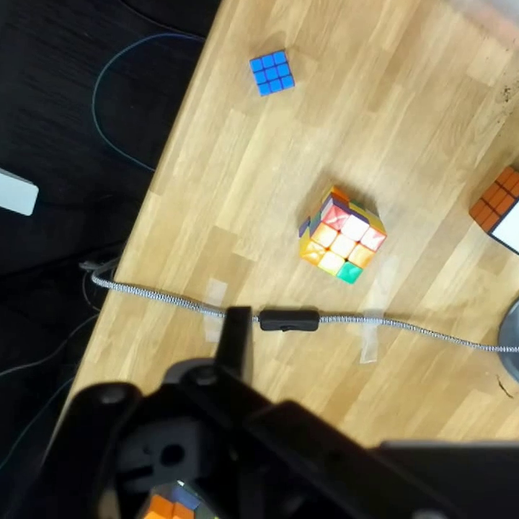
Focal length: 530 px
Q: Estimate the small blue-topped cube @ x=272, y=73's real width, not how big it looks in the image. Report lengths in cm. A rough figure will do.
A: roughly 3 cm
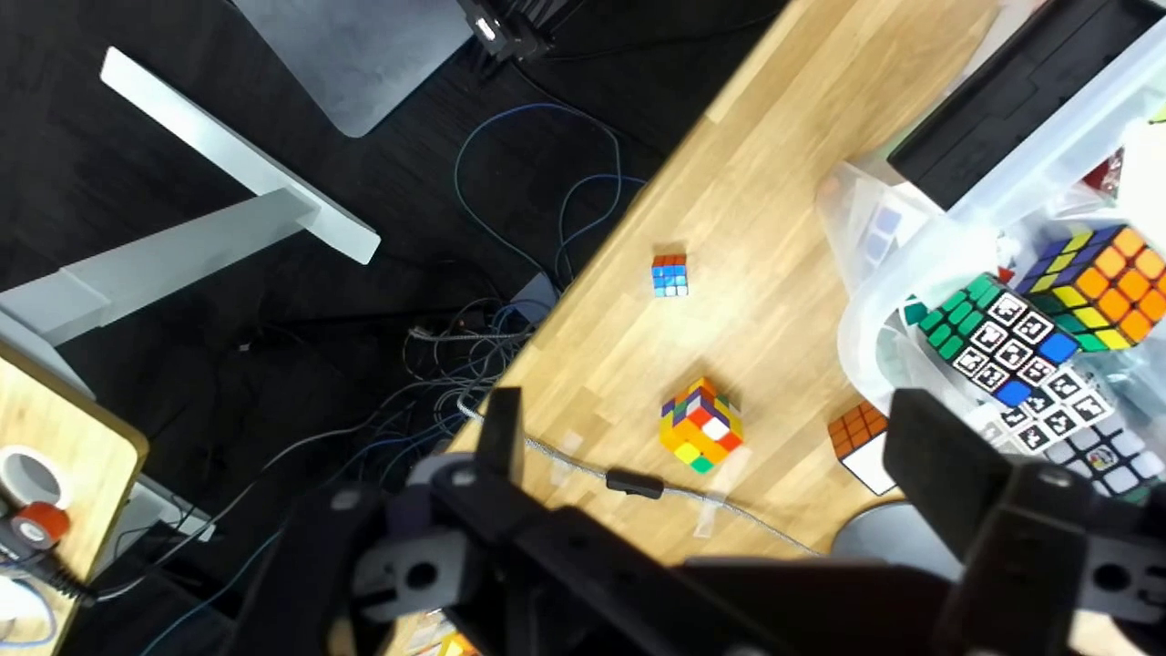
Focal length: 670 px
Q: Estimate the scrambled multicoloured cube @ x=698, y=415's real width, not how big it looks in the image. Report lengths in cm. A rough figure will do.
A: roughly 8 cm
